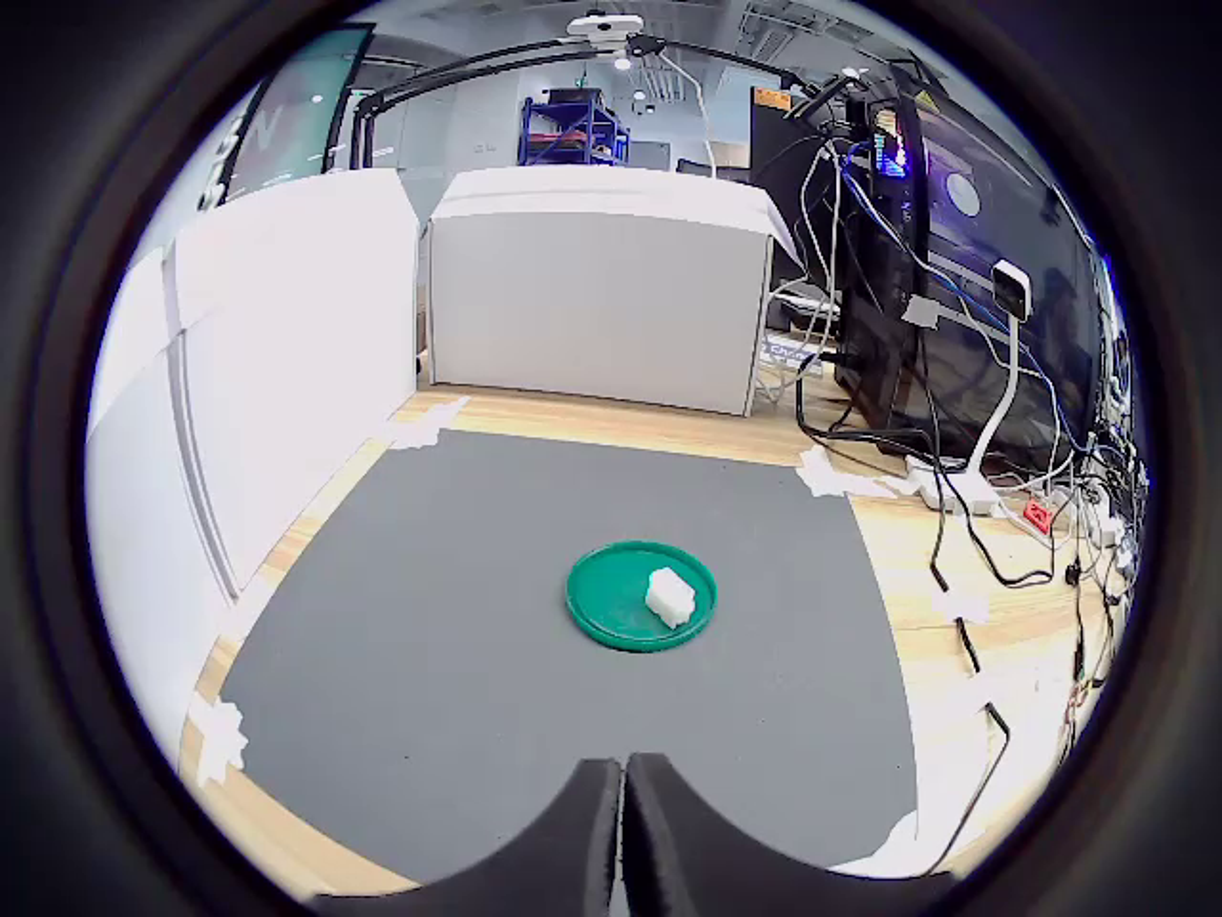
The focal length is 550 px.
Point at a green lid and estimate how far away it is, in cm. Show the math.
Pixel: (608, 581)
Edges: (568, 596), (715, 596)
Apparent size = 715 - 568 = 147 px
True size ≈ 8.4 cm
Distance from the camera = focal length * true size / apparent size = 550 * 8.4 / 147 = 31.4 cm
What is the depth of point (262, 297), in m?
0.253
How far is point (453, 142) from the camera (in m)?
3.339
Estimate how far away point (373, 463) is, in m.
0.420
